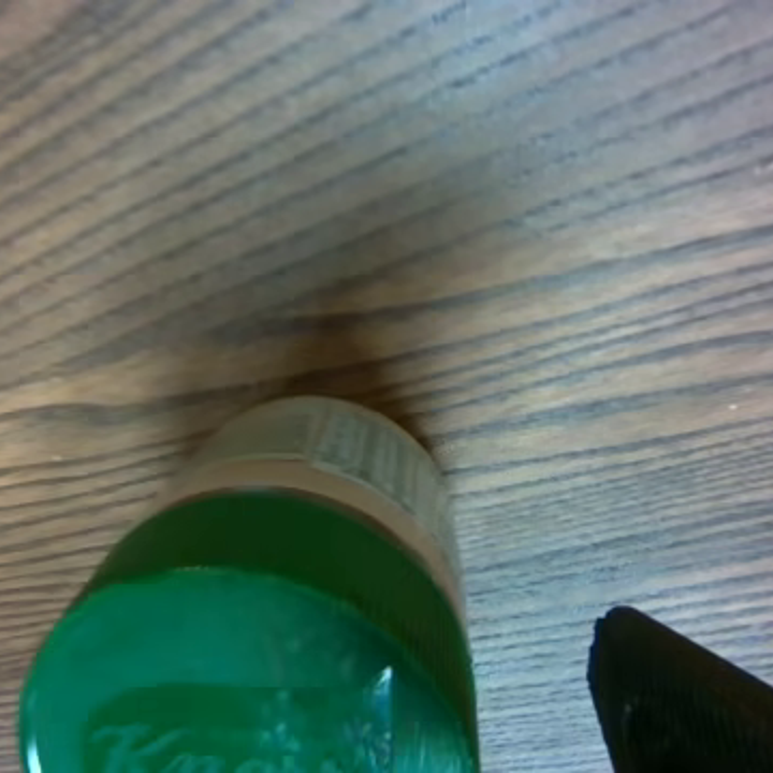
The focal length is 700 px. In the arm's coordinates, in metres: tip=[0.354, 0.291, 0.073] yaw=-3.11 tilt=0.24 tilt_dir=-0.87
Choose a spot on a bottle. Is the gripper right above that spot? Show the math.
Bottle: at (254, 653)
Spot straight below the gripper: (286, 639)
Error right in the picture ≈ -0.003 m
Error up in the picture ≈ 0.003 m
Picture right, in the arm's axes = (cos(yaw), sin(yaw)) = (cos(-3.11), sin(-3.11)) = (-1.000, -0.032)
Picture up, in the arm's axes = (-sin(yaw), cos(yaw)) = (0.032, -1.000)
Move = error right · picture right + error up · picture up = -0.003 · (-1.000, -0.032) + 0.003 · (0.032, -1.000) = (0.003, -0.003) m
Target = tip + move = (0.354, 0.291) + (0.003, -0.003) = (0.357, 0.288) m
Distance to move = √(0.003² + (-0.003)²) = 0.004 m
Lined up (within 0.02 m)? 0.004 < 0.02, so yes
